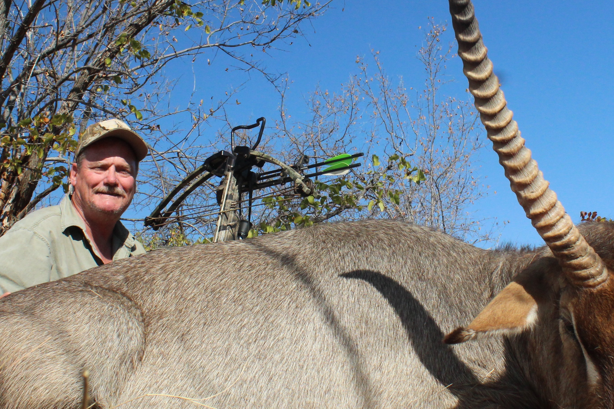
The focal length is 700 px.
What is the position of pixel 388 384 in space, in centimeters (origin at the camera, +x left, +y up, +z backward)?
(-45, -99, -386)

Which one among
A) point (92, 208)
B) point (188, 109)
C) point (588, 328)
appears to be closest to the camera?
point (588, 328)

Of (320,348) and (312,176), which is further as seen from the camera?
(312,176)

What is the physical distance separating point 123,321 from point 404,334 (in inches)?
61.8

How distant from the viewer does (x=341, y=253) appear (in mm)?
4381

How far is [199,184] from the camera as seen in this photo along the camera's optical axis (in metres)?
9.57

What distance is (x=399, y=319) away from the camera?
4026mm

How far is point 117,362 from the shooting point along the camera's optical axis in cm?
376

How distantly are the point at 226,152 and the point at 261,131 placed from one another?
1.82ft

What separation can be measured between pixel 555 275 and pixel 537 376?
0.62m

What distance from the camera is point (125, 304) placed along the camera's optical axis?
13.0 ft

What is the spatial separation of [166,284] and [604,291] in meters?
2.41

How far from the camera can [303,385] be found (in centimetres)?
383

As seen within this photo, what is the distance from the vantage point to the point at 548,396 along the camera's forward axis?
3.66m

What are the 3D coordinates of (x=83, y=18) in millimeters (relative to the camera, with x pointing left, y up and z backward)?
(2475, 2069, -7715)

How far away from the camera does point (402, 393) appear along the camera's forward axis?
12.6ft

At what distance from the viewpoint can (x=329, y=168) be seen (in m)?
9.63

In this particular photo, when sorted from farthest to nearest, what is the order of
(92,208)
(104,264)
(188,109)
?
(188,109)
(92,208)
(104,264)

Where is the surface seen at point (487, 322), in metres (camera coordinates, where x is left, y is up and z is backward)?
(-0.84, -0.55, -3.26)

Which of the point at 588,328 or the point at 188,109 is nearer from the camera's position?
the point at 588,328

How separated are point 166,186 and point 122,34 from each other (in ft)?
10.2

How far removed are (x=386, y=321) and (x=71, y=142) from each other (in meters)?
3.91
